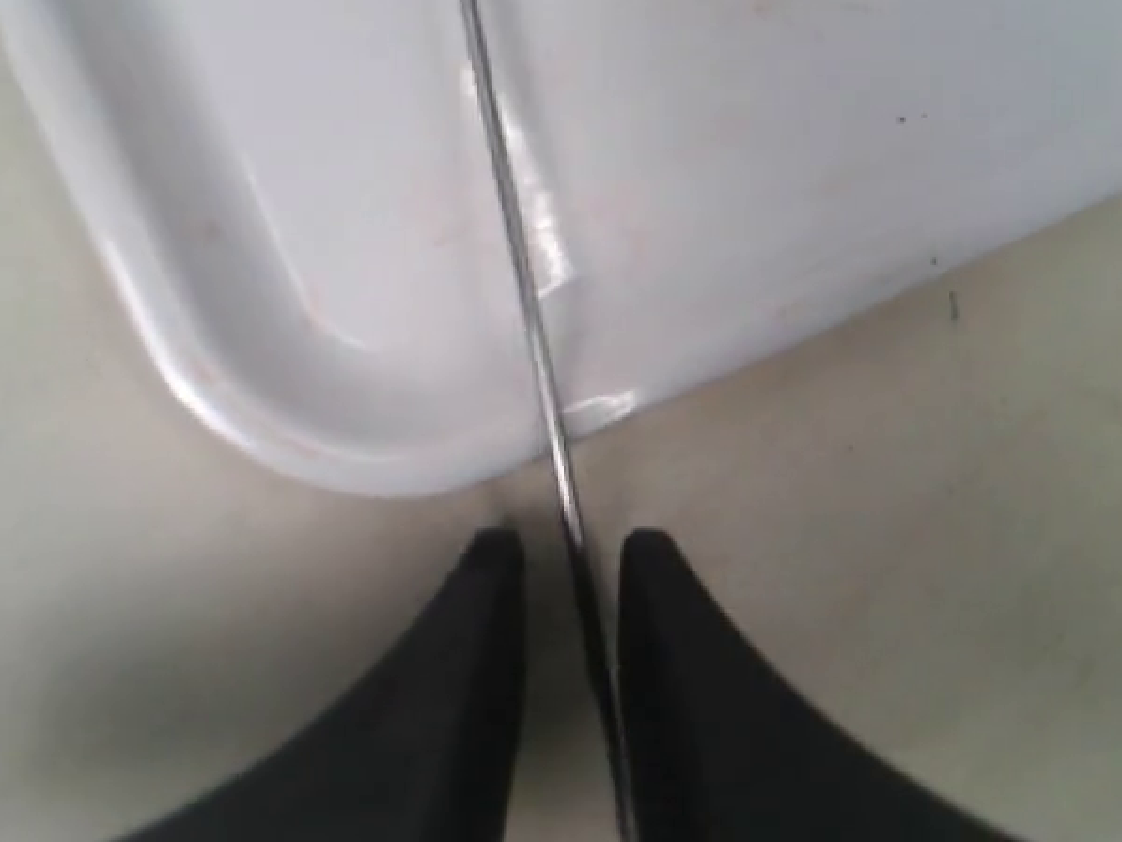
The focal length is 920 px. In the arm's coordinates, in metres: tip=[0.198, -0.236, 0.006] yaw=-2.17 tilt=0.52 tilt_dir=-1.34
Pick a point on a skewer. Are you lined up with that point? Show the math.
Skewer: pixel (517, 260)
Going straight down, the gripper lands at: (562, 585)
Error right in the picture ≈ -0.005 m
Error up in the picture ≈ 0.044 m
Picture right, in the arm's axes = (cos(yaw), sin(yaw)) = (cos(-2.17), sin(-2.17)) = (-0.564, -0.826)
Picture up, in the arm's axes = (-sin(yaw), cos(yaw)) = (0.826, -0.564)
Move = error right · picture right + error up · picture up = -0.005 · (-0.564, -0.826) + 0.044 · (0.826, -0.564) = (0.039, -0.021) m
New position = tip + move = (0.198, -0.236) + (0.039, -0.021) = (0.237, -0.257) m
Length of the move = √(0.039² + (-0.021)²) = 0.044 m
Lined up (within 0.02 m)? 0.044 ≥ 0.02, so no
